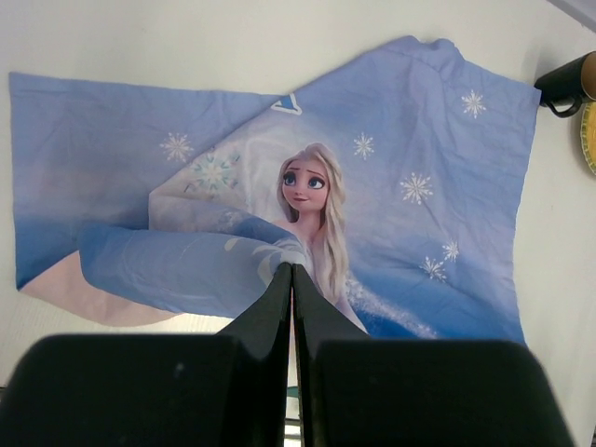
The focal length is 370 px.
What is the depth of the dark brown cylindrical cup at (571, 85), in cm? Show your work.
True size ≈ 6.4 cm
Opposite edges: (562, 66), (581, 104)
Apparent size = sqrt((581 - 562)^2 + (104 - 66)^2) = 42 px
Depth = focal length * true size / apparent size = 370 * 6.4 / 42 = 56.4 cm
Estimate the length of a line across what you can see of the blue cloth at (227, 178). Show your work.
True size ≈ 66.6 cm
Opposite edges: (14, 169), (521, 191)
Apparent size = sqrt((521 - 14)^2 + (191 - 169)^2) = 507 px
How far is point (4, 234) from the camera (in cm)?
35.6
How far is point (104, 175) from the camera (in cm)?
38.1
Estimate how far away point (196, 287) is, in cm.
22.9
